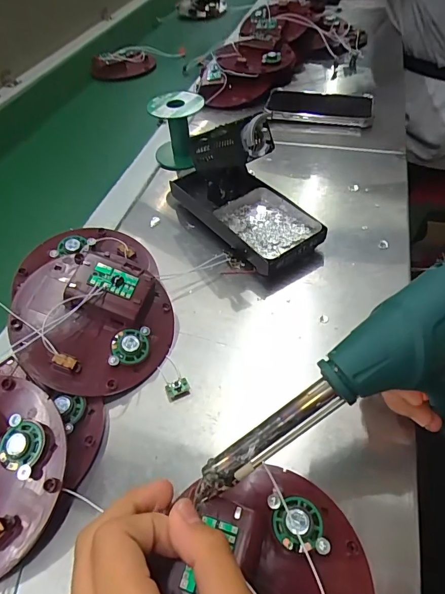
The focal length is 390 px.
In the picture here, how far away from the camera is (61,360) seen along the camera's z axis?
280 millimetres

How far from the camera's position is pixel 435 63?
750 millimetres

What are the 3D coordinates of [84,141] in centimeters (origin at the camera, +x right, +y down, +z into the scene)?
(-35.7, -40.1, 101.6)

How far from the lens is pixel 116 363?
294 millimetres

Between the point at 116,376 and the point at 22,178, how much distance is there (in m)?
0.957

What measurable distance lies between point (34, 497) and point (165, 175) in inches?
15.10

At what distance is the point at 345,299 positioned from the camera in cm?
34.5

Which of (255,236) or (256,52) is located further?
(256,52)

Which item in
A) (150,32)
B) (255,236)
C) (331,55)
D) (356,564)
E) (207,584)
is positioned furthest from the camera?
(150,32)

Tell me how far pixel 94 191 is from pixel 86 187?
0.075 ft

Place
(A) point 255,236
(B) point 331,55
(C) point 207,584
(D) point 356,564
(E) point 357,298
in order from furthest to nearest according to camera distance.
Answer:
(B) point 331,55
(A) point 255,236
(E) point 357,298
(D) point 356,564
(C) point 207,584

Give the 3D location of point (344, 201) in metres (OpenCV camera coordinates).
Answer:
(0.135, -0.106, 0.434)

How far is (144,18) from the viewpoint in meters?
0.917

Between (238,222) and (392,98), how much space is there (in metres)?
0.614

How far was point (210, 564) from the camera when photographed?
7.21 inches

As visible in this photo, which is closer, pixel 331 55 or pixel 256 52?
pixel 256 52

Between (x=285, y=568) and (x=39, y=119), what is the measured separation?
3.421ft

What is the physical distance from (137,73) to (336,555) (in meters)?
0.778

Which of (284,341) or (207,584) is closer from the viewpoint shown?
(207,584)

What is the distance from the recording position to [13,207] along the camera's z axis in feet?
3.560

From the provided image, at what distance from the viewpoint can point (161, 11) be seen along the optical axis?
0.902 m

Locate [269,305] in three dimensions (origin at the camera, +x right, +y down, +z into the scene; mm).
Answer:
(41, 7, 347)

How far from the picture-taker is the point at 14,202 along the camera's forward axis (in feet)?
3.545
